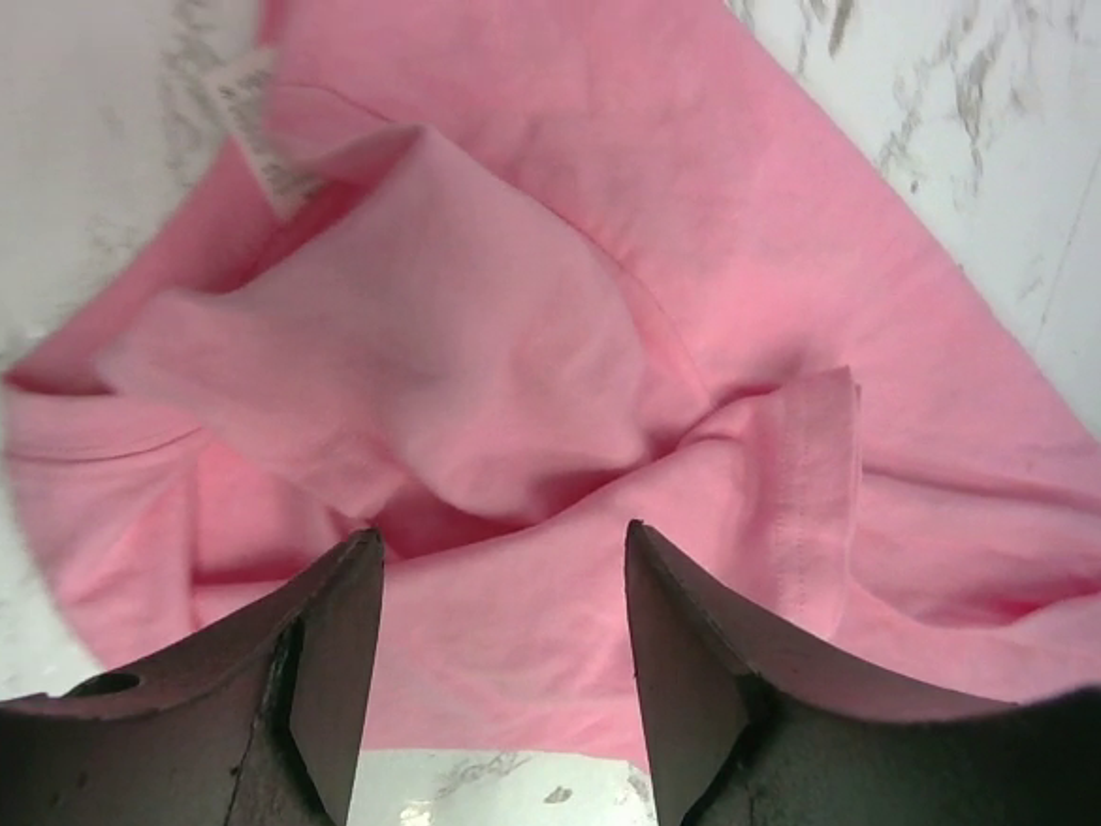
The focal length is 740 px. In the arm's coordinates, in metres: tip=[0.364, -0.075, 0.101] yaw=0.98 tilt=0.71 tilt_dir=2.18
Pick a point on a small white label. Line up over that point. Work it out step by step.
Small white label: pixel (238, 85)
Spot straight below the gripper: (433, 469)
Offset right in the picture: about -0.046 m
Offset up in the picture: about 0.105 m
Picture right, in the arm's axes = (cos(yaw), sin(yaw)) = (cos(0.98), sin(0.98)) = (0.557, 0.830)
Picture up, in the arm's axes = (-sin(yaw), cos(yaw)) = (-0.830, 0.557)
Move = offset right * picture right + offset up * picture up = -0.046 * (0.557, 0.830) + 0.105 * (-0.830, 0.557) = (-0.113, 0.020) m
Target = tip + move = (0.364, -0.075) + (-0.113, 0.020) = (0.251, -0.055) m
Distance to move = sqrt((-0.113)^2 + 0.020^2) = 0.115 m
Lined up already (within 0.02 m)? 0.115 >= 0.02, so no
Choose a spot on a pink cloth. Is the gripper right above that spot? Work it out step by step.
Pink cloth: pixel (618, 290)
Spot straight below the gripper: (433, 469)
Offset right in the picture: about 0.060 m
Offset up in the picture: about 0.051 m
Picture right, in the arm's axes = (cos(yaw), sin(yaw)) = (cos(0.98), sin(0.98)) = (0.557, 0.830)
Picture up, in the arm's axes = (-sin(yaw), cos(yaw)) = (-0.830, 0.557)
Move = offset right * picture right + offset up * picture up = 0.060 * (0.557, 0.830) + 0.051 * (-0.830, 0.557) = (-0.009, 0.078) m
Target = tip + move = (0.364, -0.075) + (-0.009, 0.078) = (0.355, 0.003) m
Distance to move = sqrt((-0.009)^2 + 0.078^2) = 0.079 m
Lined up (within 0.02 m)? 0.079 >= 0.02, so no
